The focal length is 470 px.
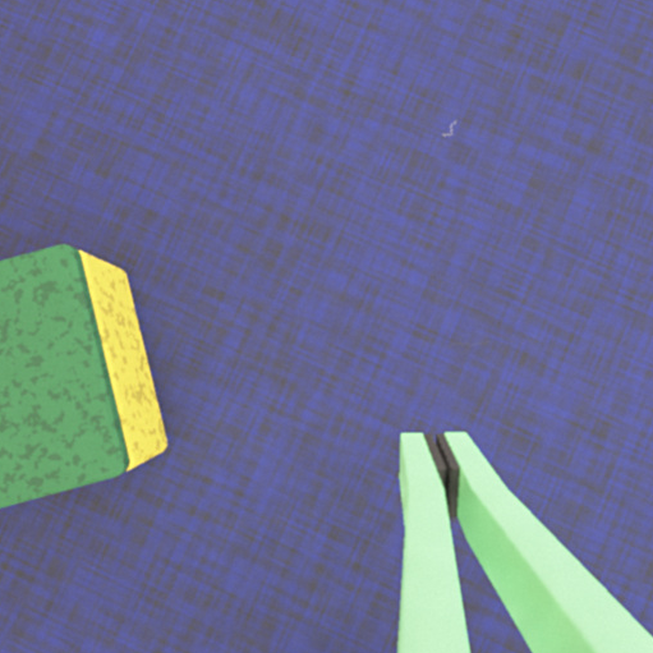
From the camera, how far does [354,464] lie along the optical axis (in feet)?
0.537

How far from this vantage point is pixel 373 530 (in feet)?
0.531

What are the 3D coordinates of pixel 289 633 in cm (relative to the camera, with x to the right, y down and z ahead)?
(-1.3, 10.5, 15.9)

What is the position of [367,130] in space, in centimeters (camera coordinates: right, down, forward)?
(1.5, -7.2, 17.3)

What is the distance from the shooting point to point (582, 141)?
0.173 m

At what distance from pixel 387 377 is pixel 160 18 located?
0.159 m

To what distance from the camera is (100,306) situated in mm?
140

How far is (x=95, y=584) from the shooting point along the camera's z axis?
0.527 feet

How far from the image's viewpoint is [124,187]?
172 mm

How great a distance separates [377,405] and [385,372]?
12 millimetres

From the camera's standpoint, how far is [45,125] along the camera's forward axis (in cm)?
17.4

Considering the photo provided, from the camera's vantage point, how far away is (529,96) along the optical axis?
0.174 metres

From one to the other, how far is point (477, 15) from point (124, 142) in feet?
0.456

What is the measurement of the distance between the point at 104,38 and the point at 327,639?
0.232 m
